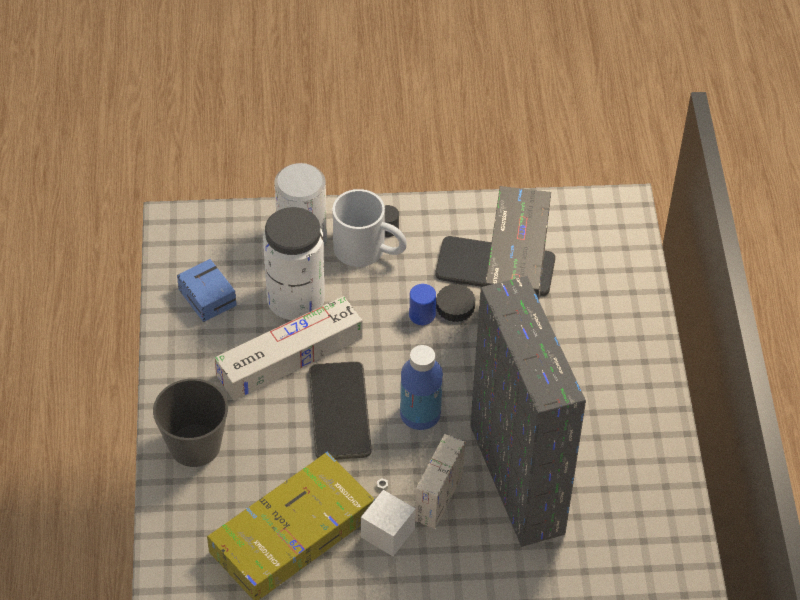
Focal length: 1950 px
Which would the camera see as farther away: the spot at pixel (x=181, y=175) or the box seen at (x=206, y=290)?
the spot at pixel (x=181, y=175)
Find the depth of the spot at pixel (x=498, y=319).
2.18m
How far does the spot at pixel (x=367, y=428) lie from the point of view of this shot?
2.42m
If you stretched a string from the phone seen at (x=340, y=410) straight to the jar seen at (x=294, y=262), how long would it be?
0.19m
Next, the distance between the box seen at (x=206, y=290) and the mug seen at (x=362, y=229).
0.22m
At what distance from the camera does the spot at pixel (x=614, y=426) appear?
2.43m
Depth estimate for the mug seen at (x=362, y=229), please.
2.53m
